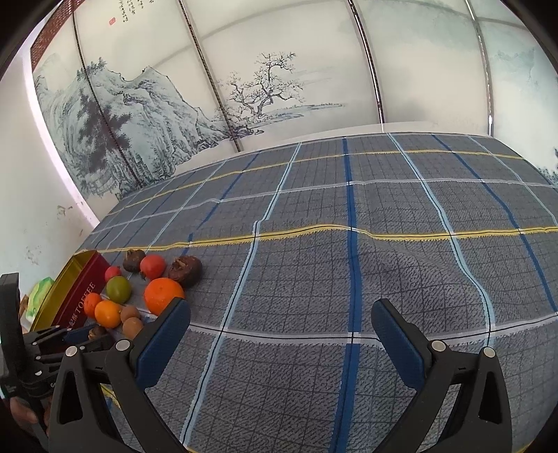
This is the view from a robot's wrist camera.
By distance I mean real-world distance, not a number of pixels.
How far is the spot at x=211, y=386 from the spot at x=243, y=111? 71.9 cm.
Please report the distance between the lens and the spot at x=357, y=279. 16.2 cm.
Between the spot at x=220, y=99 and the spot at x=435, y=252, what's closest to the camera? The spot at x=435, y=252.
Under 20 cm from the camera, the spot at x=211, y=386? True or false? True.
